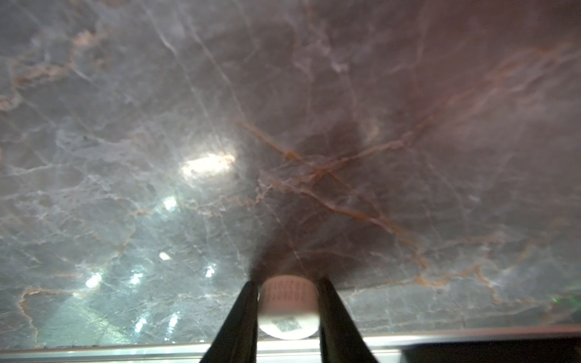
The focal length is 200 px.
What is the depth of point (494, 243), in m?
0.08
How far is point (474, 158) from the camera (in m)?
0.06
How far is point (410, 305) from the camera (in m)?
0.10
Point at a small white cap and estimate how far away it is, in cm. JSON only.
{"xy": [287, 301], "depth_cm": 8.8}
